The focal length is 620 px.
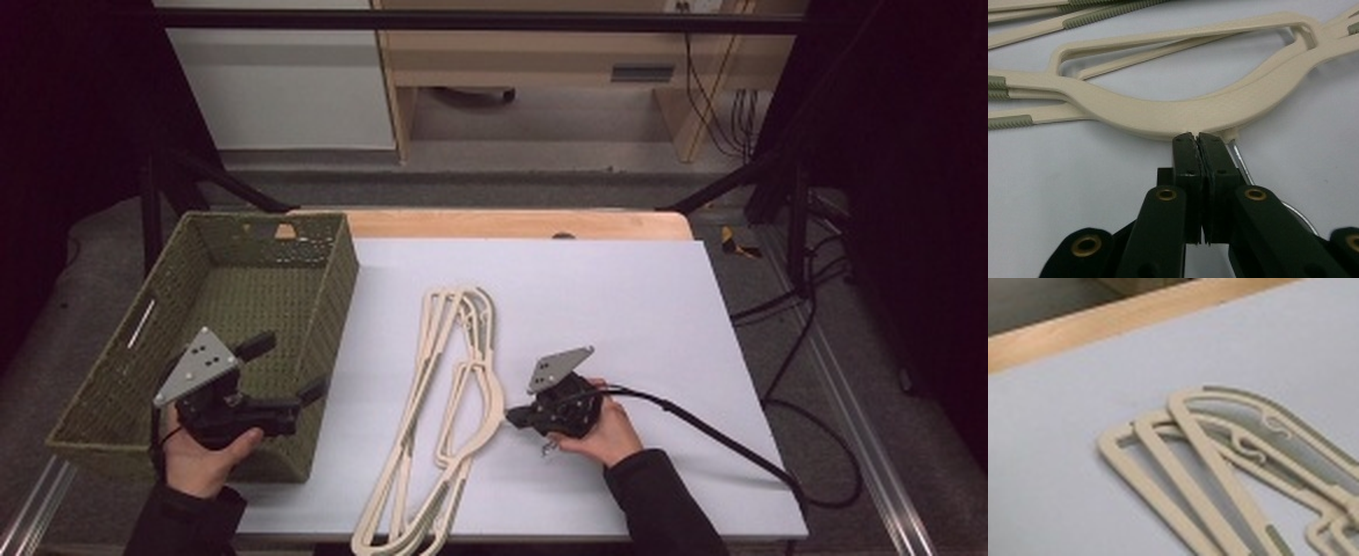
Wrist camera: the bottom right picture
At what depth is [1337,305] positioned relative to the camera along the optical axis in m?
0.591

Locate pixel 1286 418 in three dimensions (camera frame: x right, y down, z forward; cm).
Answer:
(7.9, 0.1, 43.2)

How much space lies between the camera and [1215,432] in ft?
1.372

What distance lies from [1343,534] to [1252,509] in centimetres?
5.2

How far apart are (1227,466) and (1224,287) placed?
324 millimetres

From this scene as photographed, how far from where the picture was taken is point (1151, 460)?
392 millimetres

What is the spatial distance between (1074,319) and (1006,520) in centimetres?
29.1

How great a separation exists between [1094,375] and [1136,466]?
0.120m

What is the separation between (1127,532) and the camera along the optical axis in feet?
1.109

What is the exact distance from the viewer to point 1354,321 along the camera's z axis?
56.2 centimetres

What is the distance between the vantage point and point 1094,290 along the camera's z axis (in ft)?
6.887

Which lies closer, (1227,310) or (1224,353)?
(1224,353)

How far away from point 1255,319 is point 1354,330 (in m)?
0.087

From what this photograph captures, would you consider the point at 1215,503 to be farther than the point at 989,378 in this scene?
No

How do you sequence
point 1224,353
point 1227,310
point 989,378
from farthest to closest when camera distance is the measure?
point 1227,310
point 1224,353
point 989,378

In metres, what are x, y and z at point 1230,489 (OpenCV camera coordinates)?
(0.034, 0.043, 0.367)

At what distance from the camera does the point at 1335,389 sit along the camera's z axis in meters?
0.465

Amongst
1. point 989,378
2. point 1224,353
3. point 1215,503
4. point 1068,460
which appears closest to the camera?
point 1215,503

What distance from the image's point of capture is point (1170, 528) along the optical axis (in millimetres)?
340

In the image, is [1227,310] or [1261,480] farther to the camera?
[1227,310]

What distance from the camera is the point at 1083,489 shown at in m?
0.365

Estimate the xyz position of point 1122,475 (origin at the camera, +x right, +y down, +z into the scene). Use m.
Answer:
(-0.031, 0.035, 0.372)

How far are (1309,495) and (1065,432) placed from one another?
6.44 inches
